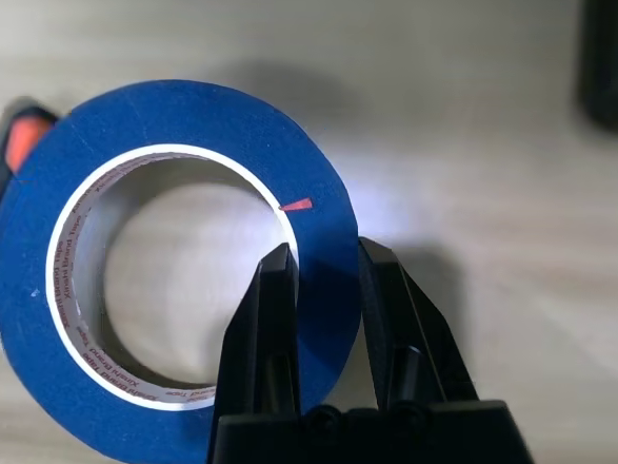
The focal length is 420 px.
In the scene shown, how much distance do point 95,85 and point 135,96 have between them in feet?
0.175

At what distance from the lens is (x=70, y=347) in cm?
13.0

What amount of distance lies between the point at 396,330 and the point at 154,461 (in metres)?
0.093

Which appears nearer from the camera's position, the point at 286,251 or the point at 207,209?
the point at 286,251

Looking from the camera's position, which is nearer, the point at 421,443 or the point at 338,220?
the point at 421,443

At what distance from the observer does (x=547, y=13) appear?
17.0 cm

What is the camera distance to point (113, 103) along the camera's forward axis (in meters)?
0.133

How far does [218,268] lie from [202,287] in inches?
0.40

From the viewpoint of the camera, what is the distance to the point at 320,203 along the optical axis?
13.3cm

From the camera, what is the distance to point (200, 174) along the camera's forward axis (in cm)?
17.4

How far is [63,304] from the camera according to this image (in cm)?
13.4

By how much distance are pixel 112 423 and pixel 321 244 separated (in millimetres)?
87

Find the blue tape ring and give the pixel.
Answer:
(181,114)

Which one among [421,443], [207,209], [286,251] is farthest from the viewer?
[207,209]

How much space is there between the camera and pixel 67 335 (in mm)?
130

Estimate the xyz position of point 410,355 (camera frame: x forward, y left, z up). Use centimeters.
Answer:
(8.8, -2.1, -2.6)

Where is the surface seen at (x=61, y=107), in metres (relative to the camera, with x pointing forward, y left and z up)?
(0.172, 0.105, 0.053)

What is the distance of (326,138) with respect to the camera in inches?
6.58
